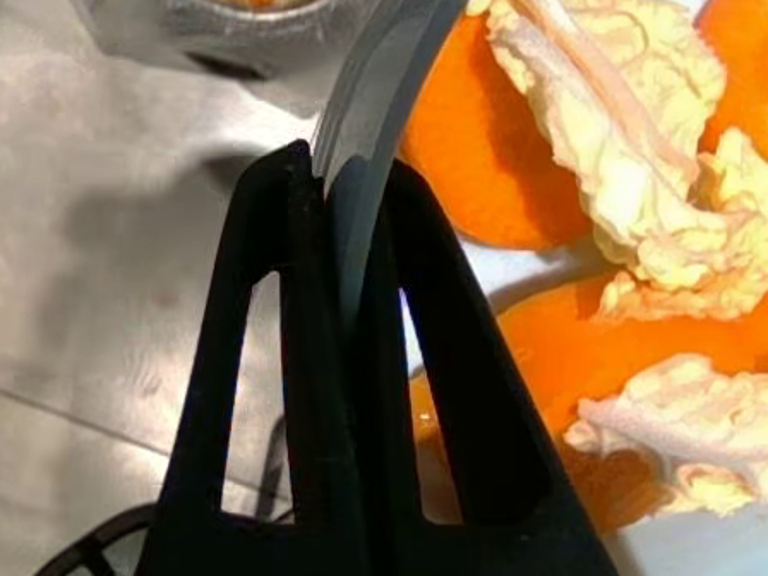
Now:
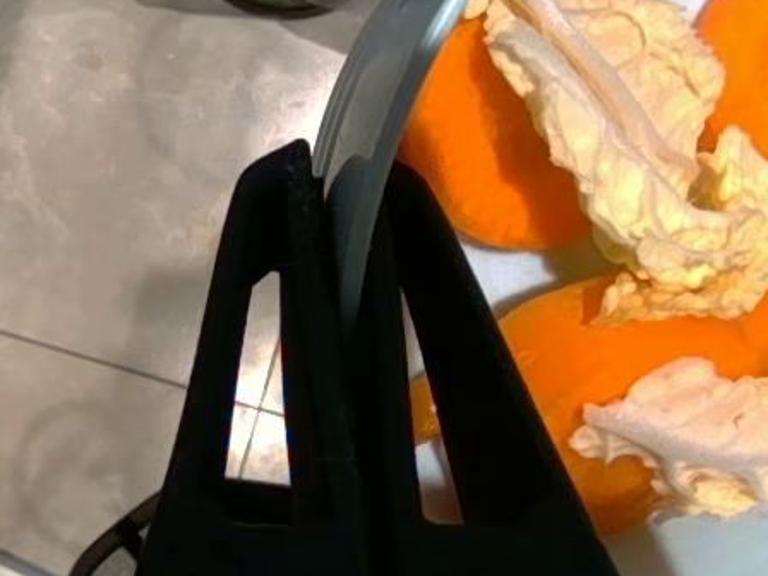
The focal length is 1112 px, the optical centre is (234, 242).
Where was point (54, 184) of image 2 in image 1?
[1, 223]
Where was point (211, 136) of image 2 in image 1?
[162, 187]
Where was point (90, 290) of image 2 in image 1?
[29, 332]
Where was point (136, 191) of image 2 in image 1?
[83, 237]
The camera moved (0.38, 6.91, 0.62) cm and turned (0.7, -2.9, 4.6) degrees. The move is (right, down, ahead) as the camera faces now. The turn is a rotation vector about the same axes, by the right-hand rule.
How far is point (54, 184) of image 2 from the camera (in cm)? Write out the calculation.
Match in image 1: (1, 223)
Lens distortion: small
With the camera's turn undone = (1, 223) rotated by (-0.7, 2.9, -4.6) degrees = (59, 253)
Disparity in y = 253 − 184 = 69 px
Pixels from centre = 253 − 242 = 11 px
Depth = (focal length × move down − pixels from centre × move ahead) / disparity = (1112 × 6.91 − 11 × 0.62) / 69 = (7683.92 − 6.82) / 69 = 7677.1 / 69 = 111.3 cm
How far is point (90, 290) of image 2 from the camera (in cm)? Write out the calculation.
Match in image 1: (29, 332)
Lens distortion: small
With the camera's turn undone = (29, 332) rotated by (-0.7, 2.9, -4.6) degrees = (95, 359)
Disparity in y = 359 − 290 = 69 px
Pixels from centre = 359 − 242 = 117 px
Depth = (focal length × move down − pixels from centre × move ahead) / disparity = (1112 × 6.91 − 117 × 0.62) / 69 = (7683.92 − 72.54) / 69 = 7611.38 / 69 = 110.3 cm
